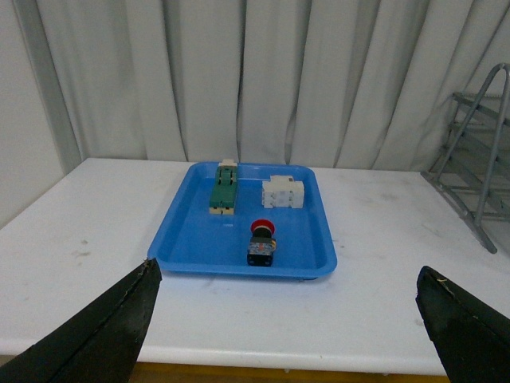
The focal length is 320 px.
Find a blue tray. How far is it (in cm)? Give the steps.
Position in the image: (240, 255)
Edges: (166, 214), (327, 223)
Size in the image = sqrt((327 - 166)^2 + (223 - 214)^2) = 161 px
Real size ≈ 26.1 cm
Depth = focal length * real size / size in the image = 320 * 26.1 / 161 = 51.9 cm
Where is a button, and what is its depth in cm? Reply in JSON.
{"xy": [262, 243], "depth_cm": 46.1}
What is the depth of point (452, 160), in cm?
65.3
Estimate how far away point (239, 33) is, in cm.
58.1
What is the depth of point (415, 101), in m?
0.646
